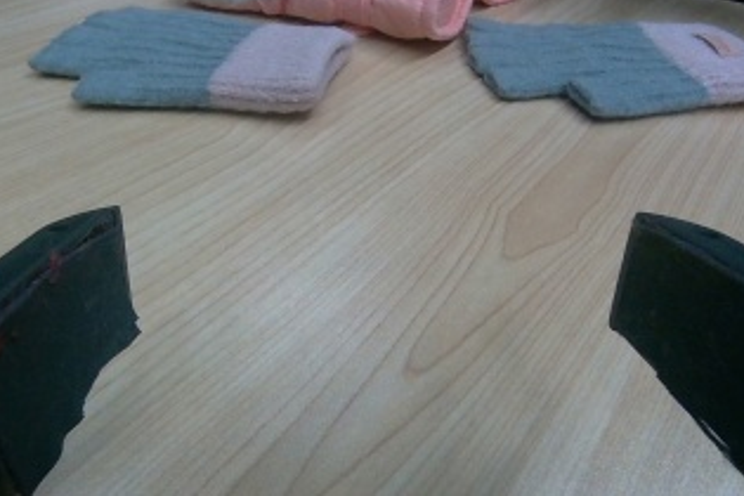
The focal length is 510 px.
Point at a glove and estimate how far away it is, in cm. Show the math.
Pixel: (152, 57)
Edge pixels: (39, 52), (341, 67)
Size in the image = sqrt((341 - 39)^2 + (67 - 52)^2) = 302 px
Real size ≈ 15.9 cm
Depth = focal length * real size / size in the image = 510 * 15.9 / 302 = 26.9 cm
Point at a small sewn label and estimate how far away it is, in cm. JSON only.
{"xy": [721, 46], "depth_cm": 27.7}
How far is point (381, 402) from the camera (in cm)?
13.4
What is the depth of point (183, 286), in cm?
16.1
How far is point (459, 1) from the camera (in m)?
0.29
